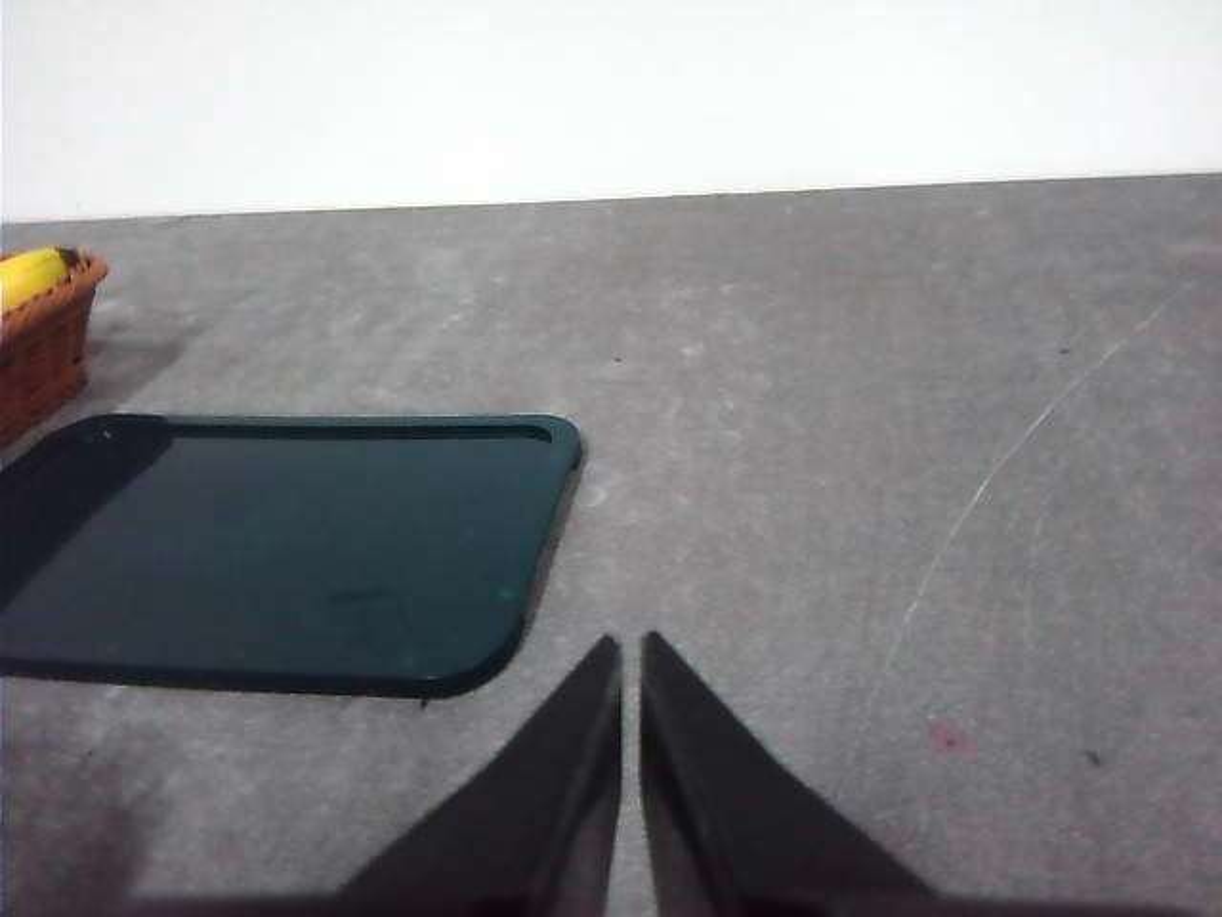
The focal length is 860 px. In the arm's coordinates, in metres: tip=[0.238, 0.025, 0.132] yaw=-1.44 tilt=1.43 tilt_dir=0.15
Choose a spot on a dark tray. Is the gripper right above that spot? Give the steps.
Dark tray: pixel (287, 543)
Going straight down, the gripper lands: below the image
Error right in the image ≈ -0.149 m
Error up in the image ≈ 0.191 m
Image right, in the arm's axes = (cos(yaw), sin(yaw)) = (cos(-1.44), sin(-1.44)) = (0.130, -0.991)
Image up, in the arm's axes = (-sin(yaw), cos(yaw)) = (0.991, 0.130)
Move = error right · image right + error up · image up = -0.149 · (0.130, -0.991) + 0.191 · (0.991, 0.130) = (0.170, 0.172) m
Goal = tip + move = (0.238, 0.025) + (0.170, 0.172) = (0.408, 0.197) m
Length of the move = √(0.170² + 0.172²) = 0.242 m
Lined up (within 0.02 m)? 0.242 ≥ 0.02, so no
